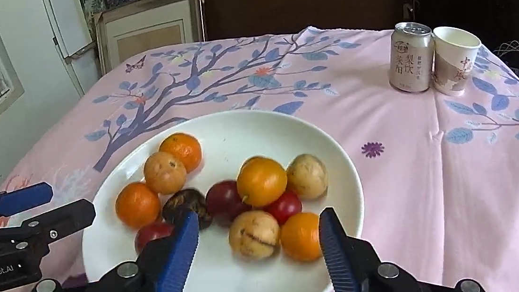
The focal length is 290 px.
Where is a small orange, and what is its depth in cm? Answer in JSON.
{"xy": [181, 151], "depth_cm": 29.2}
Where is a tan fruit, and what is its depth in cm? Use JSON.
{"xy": [165, 172], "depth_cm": 25.3}
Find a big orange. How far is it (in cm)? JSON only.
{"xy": [262, 182], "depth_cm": 21.7}
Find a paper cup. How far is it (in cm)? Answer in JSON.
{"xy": [454, 61], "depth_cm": 31.4}
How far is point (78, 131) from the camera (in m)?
0.45
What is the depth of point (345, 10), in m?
1.03
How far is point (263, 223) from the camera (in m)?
0.20
